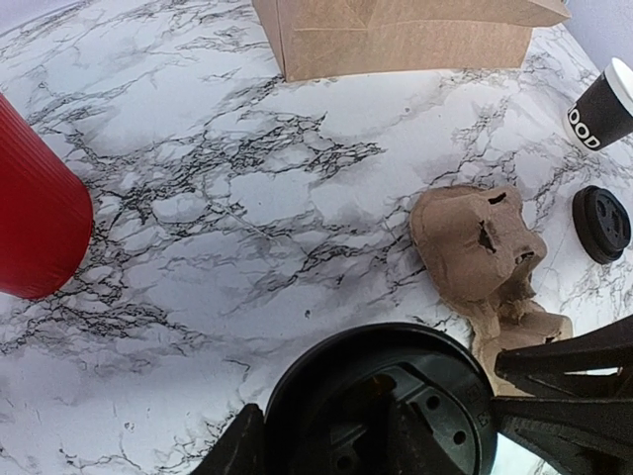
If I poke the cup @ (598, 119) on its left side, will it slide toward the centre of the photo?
no
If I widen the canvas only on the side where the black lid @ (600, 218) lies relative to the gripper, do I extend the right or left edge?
right
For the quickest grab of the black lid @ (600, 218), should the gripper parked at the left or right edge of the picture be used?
right
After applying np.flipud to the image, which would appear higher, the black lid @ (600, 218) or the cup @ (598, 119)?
the black lid
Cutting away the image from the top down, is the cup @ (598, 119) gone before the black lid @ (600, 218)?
yes
